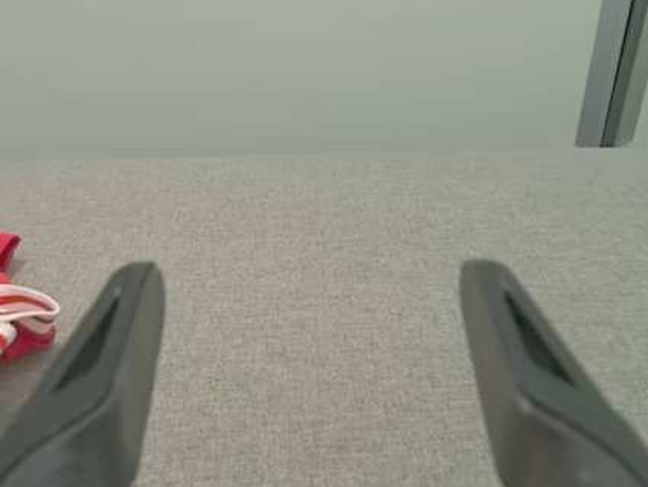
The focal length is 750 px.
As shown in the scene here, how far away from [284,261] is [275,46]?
40.7 centimetres

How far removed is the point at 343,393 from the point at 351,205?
0.138m

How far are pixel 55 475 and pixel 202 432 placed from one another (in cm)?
18.8

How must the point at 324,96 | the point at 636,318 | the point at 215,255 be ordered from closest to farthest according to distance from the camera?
the point at 636,318 → the point at 215,255 → the point at 324,96

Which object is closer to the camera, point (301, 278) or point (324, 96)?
point (301, 278)

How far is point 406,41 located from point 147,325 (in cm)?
65.1

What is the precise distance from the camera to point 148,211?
387 millimetres

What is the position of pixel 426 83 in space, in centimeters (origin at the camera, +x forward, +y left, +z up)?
(72.9, -9.9, 15.5)

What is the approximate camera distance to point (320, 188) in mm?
406

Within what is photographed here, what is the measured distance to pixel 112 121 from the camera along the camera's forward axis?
72.7cm

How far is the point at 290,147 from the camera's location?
75.5 cm

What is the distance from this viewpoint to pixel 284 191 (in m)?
0.403

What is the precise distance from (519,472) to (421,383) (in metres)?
0.191

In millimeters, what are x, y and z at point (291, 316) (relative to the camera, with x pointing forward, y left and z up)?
(306, 13, -30)

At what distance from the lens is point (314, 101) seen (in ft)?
2.397

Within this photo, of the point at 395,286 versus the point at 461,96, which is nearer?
the point at 395,286

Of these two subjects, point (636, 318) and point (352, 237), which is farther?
point (352, 237)

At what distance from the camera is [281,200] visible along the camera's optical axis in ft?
1.290

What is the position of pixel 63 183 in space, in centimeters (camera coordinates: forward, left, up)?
(41.8, 14.5, 3.2)

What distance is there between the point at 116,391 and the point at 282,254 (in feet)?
0.872

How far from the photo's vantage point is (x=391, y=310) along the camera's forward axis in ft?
1.013

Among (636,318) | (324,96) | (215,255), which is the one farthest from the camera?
(324,96)

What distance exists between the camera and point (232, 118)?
0.734 metres
